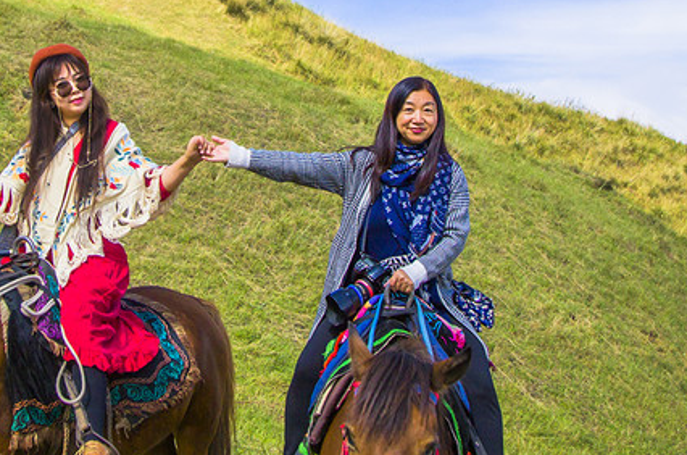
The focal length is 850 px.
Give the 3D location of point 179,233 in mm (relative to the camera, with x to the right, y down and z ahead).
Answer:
(-2431, 88, 12565)

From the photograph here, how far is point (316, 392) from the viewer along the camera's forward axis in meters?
4.20

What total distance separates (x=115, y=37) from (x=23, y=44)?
2.52 m

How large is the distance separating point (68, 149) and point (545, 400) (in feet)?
30.8

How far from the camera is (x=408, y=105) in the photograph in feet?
14.7

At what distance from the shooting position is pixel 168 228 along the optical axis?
12.7 meters

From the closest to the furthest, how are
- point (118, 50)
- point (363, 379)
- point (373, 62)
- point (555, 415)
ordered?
1. point (363, 379)
2. point (555, 415)
3. point (118, 50)
4. point (373, 62)

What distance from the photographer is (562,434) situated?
11309 mm

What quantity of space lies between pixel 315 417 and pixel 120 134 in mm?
1643

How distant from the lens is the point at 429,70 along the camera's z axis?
27.4m

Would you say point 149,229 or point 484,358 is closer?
point 484,358

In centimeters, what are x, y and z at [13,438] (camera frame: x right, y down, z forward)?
(-144, 92, 369)

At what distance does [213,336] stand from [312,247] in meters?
8.57

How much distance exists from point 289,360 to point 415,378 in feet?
24.8

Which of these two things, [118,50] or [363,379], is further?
[118,50]

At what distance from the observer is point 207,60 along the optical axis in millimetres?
18522

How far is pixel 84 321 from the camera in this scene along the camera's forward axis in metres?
3.75

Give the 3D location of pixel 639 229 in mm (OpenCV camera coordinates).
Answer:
(6589, 0, 20348)

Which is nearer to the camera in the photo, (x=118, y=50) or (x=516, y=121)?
(x=118, y=50)

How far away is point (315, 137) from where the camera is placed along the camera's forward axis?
16.0m

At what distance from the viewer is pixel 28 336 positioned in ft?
12.5

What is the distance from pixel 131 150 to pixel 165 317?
95cm

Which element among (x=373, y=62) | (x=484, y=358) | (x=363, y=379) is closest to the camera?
(x=363, y=379)
